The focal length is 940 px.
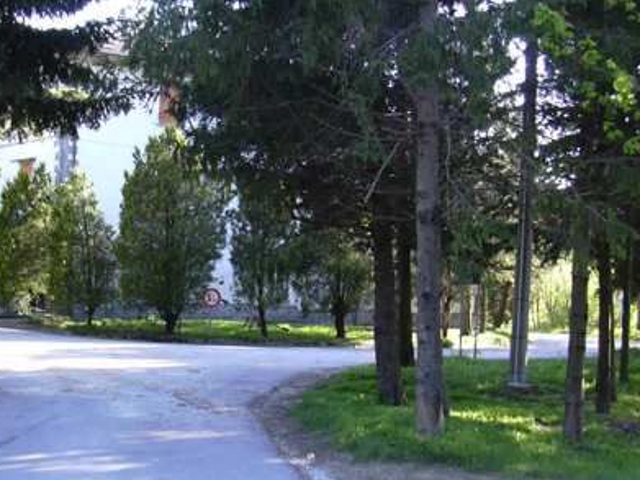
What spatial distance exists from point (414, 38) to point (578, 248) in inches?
123

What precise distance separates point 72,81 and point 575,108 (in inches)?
256

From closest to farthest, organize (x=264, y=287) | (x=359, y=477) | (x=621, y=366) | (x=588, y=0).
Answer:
(x=359, y=477) → (x=588, y=0) → (x=621, y=366) → (x=264, y=287)

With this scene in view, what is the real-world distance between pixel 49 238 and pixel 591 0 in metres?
24.5

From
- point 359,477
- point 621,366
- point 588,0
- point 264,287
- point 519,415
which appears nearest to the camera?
point 359,477

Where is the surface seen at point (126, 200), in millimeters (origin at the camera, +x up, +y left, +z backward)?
(1258, 6170, -29850)

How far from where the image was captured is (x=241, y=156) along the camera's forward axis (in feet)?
37.7

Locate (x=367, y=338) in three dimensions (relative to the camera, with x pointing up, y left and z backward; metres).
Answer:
(-3.40, -1.64, -32.50)

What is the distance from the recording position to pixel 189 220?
29.8 meters

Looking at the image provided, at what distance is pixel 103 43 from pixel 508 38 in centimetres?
588

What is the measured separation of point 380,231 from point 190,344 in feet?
49.5

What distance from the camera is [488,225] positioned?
953 cm

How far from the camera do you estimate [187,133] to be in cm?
1123

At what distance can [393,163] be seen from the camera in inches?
480

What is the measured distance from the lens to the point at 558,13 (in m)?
8.45

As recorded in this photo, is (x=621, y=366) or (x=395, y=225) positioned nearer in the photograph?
(x=395, y=225)

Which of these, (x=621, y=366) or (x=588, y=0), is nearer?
(x=588, y=0)

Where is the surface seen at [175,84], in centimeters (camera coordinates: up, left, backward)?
(167, 155, -1014)

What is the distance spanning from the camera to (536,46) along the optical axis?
31.7 ft

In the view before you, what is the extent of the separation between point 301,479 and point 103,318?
26648 mm

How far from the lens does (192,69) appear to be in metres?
9.28

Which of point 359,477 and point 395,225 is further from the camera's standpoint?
point 395,225

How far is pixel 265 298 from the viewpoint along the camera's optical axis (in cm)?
3115
